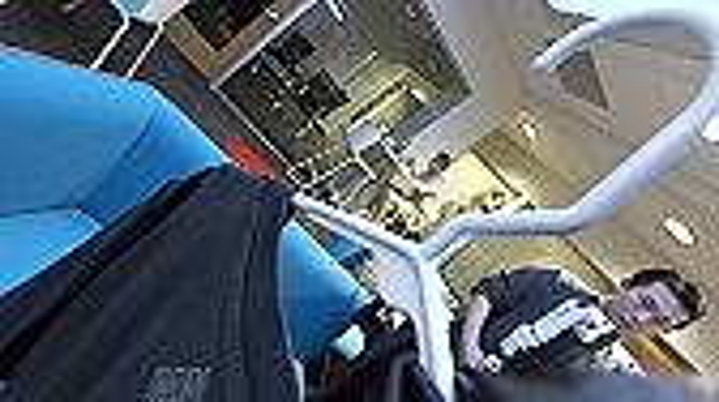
How far off is the spot at pixel [126, 87] from whoever took this picture?
0.826 meters
Need depth of the sofa located at [74, 138] from the camera.
0.745 meters
Let me know the depth of the spot at pixel [27, 233].
0.794 meters
depth from camera for the spot at pixel [327, 305]
1.237 meters
So how far away from us is the spot at pixel [511, 280] in this picture?
1.360 meters
What's the range from the camera to the spot at pixel [23, 263]?
0.750 meters
